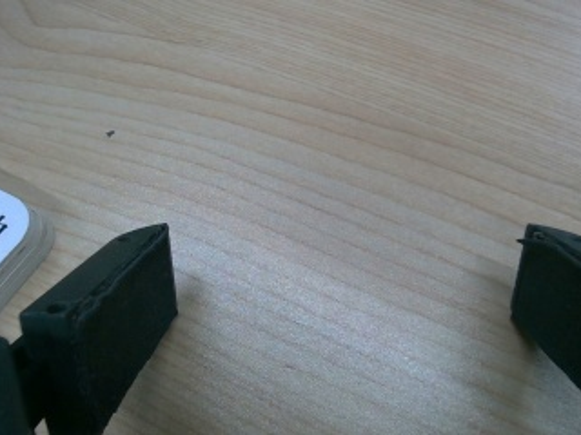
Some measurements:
camera-to-spot at pixel (195,160) distance (cm) ... 12.2
depth to the spot at pixel (425,40) (cm) ... 14.2
excess range of the spot at pixel (560,64) relative to the spot at pixel (545,243) (cm) ... 6.1
line length the spot at pixel (545,243) to the spot at pixel (483,89) (cm) ... 7.7
the spot at pixel (467,78) depth estimate (cm) ... 13.3
real distance the spot at pixel (560,64) to the spot at pixel (467,78) (cm) ... 3.5
the spot at pixel (483,89) depth (cm) ... 13.0
